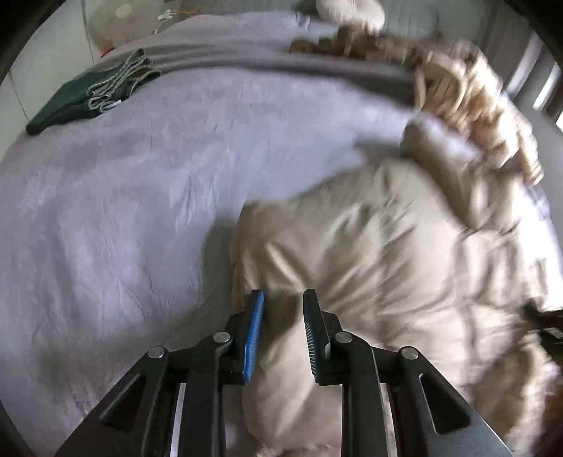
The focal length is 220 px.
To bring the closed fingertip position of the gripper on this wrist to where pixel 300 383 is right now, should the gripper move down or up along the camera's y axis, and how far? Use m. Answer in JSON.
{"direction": "down", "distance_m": 0.041}

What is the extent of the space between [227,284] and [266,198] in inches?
3.21

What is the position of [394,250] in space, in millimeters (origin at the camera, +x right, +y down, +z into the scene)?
(80, 8, 138)

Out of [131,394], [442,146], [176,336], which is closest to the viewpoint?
[131,394]

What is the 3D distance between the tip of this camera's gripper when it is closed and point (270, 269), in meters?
0.020

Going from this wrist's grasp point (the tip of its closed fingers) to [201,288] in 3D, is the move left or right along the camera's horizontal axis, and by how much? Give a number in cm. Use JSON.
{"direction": "left", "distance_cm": 5.6}

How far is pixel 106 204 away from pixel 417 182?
0.298m

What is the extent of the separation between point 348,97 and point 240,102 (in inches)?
8.04

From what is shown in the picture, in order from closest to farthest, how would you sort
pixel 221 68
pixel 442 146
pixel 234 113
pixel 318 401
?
pixel 318 401 < pixel 442 146 < pixel 234 113 < pixel 221 68

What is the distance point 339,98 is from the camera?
30.7cm

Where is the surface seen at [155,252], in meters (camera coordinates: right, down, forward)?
(-0.096, 0.011, 0.144)

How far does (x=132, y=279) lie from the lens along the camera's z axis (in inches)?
5.21

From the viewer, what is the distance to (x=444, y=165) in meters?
0.175

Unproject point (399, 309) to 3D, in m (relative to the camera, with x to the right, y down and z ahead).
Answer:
(0.079, 0.048, 0.123)

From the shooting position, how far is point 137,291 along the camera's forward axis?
13.0 cm

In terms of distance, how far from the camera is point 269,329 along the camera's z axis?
0.105 m

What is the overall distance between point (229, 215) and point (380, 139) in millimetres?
237

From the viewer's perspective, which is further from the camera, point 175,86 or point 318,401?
point 175,86

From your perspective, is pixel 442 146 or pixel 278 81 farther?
pixel 278 81

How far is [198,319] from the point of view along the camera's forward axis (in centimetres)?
13.1

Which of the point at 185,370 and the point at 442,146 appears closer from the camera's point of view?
the point at 185,370

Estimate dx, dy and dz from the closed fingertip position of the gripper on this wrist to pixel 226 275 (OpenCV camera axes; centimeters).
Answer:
(-3.9, -0.9, 1.9)

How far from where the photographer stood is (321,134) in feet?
0.787

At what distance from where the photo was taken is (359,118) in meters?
0.282

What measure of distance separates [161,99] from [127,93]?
0.381 ft

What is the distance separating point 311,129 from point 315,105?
0.074 m

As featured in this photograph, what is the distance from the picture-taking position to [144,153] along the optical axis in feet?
0.606
